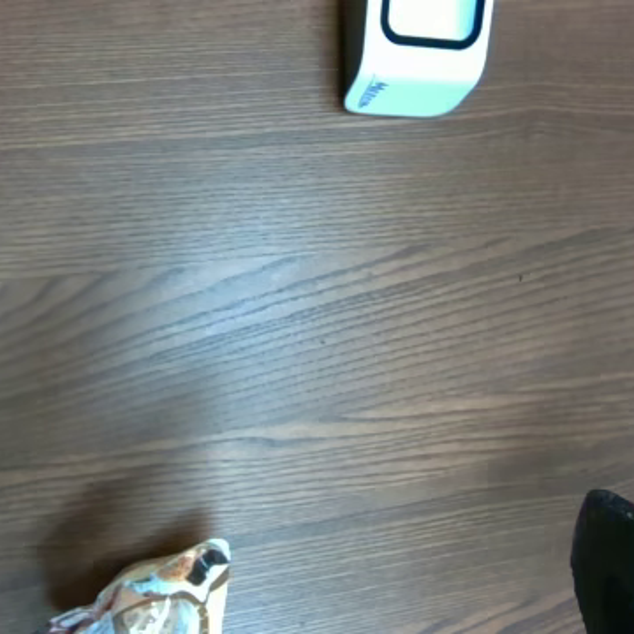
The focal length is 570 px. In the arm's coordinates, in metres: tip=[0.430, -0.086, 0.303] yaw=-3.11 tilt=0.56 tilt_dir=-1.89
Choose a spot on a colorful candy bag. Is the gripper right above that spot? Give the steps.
Colorful candy bag: at (166, 596)
Going straight down, the gripper lands at: (169, 396)
Offset right in the picture ≈ -0.003 m
Offset up in the picture ≈ -0.115 m
Picture right, in the arm's axes = (cos(yaw), sin(yaw)) = (cos(-3.11), sin(-3.11)) = (-1.000, -0.032)
Picture up, in the arm's axes = (-sin(yaw), cos(yaw)) = (0.032, -1.000)
Move = offset right * picture right + offset up * picture up = -0.003 * (-1.000, -0.032) + (-0.115) * (0.032, -1.000) = (-0.001, 0.115) m
Target = tip + move = (0.430, -0.086) + (-0.001, 0.115) = (0.429, 0.029) m
Length of the move = sqrt((-0.001)^2 + 0.115^2) = 0.115 m
Lined up (within 0.02 m)? 0.115 >= 0.02, so no
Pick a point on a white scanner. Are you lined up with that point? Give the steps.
White scanner: at (416, 41)
Going straight down, the gripper lands at: (169, 396)
Offset right in the picture ≈ 0.153 m
Offset up in the picture ≈ 0.238 m
Picture right, in the arm's axes = (cos(yaw), sin(yaw)) = (cos(-3.11), sin(-3.11)) = (-1.000, -0.032)
Picture up, in the arm's axes = (-sin(yaw), cos(yaw)) = (0.032, -1.000)
Move = offset right * picture right + offset up * picture up = 0.153 * (-1.000, -0.032) + 0.238 * (0.032, -1.000) = (-0.145, -0.243) m
Target = tip + move = (0.430, -0.086) + (-0.145, -0.243) = (0.285, -0.329) m
Length of the move = sqrt((-0.145)^2 + (-0.243)^2) = 0.283 m
Lined up (within 0.02 m)? 0.283 >= 0.02, so no
